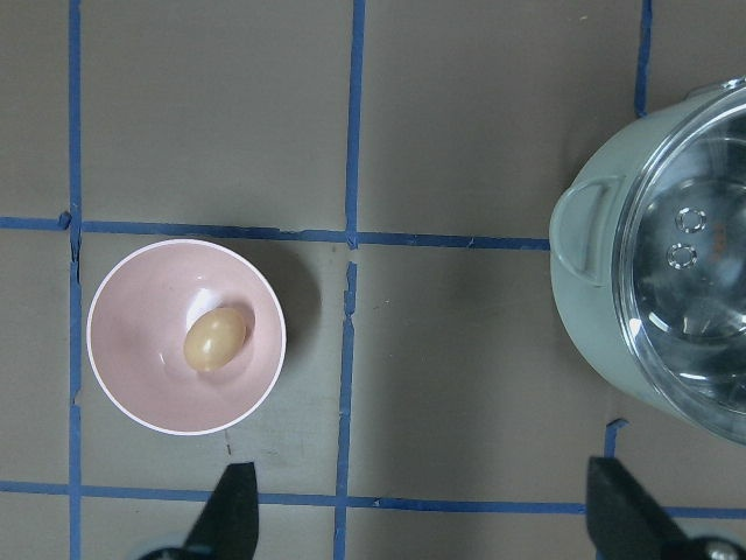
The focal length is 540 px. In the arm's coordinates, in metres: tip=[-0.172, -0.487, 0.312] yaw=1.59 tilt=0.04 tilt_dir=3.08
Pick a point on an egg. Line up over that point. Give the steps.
Egg: pixel (213, 341)
Spot straight below the gripper: (389, 321)
Offset right in the picture: about -0.143 m
Offset up in the picture: about -0.008 m
Picture right, in the arm's axes = (cos(yaw), sin(yaw)) = (cos(1.59), sin(1.59)) = (-0.019, 1.000)
Picture up, in the arm's axes = (-sin(yaw), cos(yaw)) = (-1.000, -0.019)
Move = offset right * picture right + offset up * picture up = -0.143 * (-0.019, 1.000) + (-0.008) * (-1.000, -0.019) = (0.011, -0.143) m
Goal = tip + move = (-0.172, -0.487) + (0.011, -0.143) = (-0.161, -0.630) m
Length of the move = sqrt(0.011^2 + (-0.143)^2) = 0.143 m
Lined up to begin with (within 0.02 m)? 0.143 >= 0.02, so no
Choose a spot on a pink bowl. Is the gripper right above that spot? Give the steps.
Pink bowl: pixel (148, 302)
Spot straight below the gripper: (389, 321)
Offset right in the picture: about -0.203 m
Offset up in the picture: about 0.022 m
Picture right, in the arm's axes = (cos(yaw), sin(yaw)) = (cos(1.59), sin(1.59)) = (-0.019, 1.000)
Picture up, in the arm's axes = (-sin(yaw), cos(yaw)) = (-1.000, -0.019)
Move = offset right * picture right + offset up * picture up = -0.203 * (-0.019, 1.000) + 0.022 * (-1.000, -0.019) = (-0.018, -0.203) m
Goal = tip + move = (-0.172, -0.487) + (-0.018, -0.203) = (-0.190, -0.690) m
Length of the move = sqrt((-0.018)^2 + (-0.203)^2) = 0.204 m
Lined up (within 0.02 m)? 0.204 >= 0.02, so no
